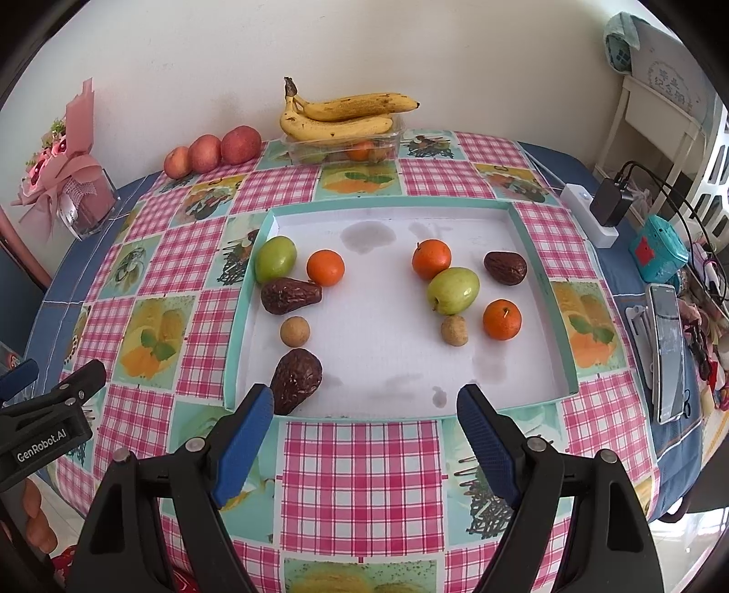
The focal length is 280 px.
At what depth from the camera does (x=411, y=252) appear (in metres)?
0.287

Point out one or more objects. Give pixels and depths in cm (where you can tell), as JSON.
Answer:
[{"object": "pink-check cloth", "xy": [365, 479], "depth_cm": 18.5}, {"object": "small tan round fruit", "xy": [295, 331], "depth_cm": 22.6}, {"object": "dark wrinkled avocado", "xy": [290, 295], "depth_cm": 24.3}, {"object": "green apple", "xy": [274, 259], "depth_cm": 25.7}, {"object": "clear plastic punnet", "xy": [342, 146]}]

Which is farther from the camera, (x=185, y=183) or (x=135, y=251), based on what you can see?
(x=185, y=183)

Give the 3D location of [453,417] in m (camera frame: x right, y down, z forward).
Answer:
(0.073, 0.083, 0.206)

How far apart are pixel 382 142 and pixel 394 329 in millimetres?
272

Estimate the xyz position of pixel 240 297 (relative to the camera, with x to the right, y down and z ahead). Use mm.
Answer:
(-113, -15, 240)

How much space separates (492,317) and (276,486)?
0.226m

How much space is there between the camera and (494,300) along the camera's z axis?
23.1 cm

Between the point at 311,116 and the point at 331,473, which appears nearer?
the point at 331,473

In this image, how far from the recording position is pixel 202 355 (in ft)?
0.806

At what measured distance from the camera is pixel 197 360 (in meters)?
0.243

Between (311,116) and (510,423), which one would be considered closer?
(510,423)

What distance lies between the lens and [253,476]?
187mm

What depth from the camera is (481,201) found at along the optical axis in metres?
0.290

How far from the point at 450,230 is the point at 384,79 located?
343 mm

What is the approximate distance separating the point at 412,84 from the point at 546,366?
504 mm

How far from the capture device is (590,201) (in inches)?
11.94

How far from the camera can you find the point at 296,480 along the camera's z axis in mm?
186
